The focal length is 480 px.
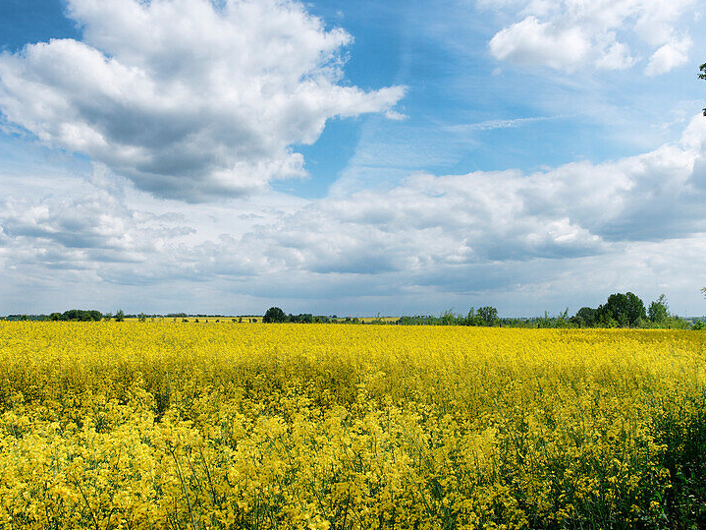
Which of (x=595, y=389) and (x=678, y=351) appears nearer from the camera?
(x=595, y=389)

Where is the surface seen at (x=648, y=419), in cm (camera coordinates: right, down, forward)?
(448, 233, 681)

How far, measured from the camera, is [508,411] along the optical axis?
794 cm

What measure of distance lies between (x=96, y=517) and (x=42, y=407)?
6789 millimetres

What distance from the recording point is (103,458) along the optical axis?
5146 millimetres

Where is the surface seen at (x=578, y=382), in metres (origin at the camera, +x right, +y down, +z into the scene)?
(4.80, 2.49, 9.69)

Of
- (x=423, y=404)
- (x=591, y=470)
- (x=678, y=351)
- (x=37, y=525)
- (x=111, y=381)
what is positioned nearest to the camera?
(x=37, y=525)

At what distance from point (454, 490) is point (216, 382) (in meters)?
8.55

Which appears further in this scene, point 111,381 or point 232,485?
point 111,381

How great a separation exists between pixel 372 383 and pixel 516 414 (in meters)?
3.71

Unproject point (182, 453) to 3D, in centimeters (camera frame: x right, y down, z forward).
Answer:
(-146, 164, 435)

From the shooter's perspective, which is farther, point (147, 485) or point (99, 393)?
point (99, 393)

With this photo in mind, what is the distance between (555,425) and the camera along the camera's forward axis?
7.00m

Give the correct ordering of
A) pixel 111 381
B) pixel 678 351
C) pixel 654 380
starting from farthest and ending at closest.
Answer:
pixel 678 351
pixel 111 381
pixel 654 380

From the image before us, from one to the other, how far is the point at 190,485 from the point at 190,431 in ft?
1.48

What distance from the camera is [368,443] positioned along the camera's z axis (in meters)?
4.80

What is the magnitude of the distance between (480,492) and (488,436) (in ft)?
3.11

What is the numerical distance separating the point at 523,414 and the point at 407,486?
13.4ft

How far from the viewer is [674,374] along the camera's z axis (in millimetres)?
10767

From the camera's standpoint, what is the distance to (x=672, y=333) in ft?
90.3

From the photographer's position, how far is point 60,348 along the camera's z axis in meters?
15.5

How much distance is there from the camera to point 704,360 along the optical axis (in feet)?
46.5

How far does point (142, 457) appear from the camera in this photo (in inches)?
172
